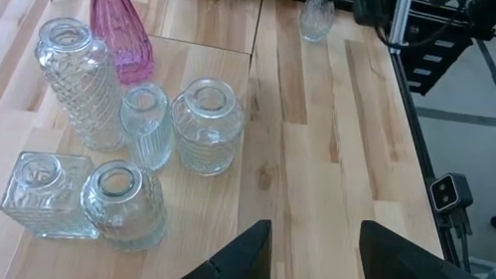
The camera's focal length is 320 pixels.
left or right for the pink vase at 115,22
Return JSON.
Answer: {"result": "left"}
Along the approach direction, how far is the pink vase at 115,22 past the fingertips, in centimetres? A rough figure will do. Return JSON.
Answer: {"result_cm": 29}
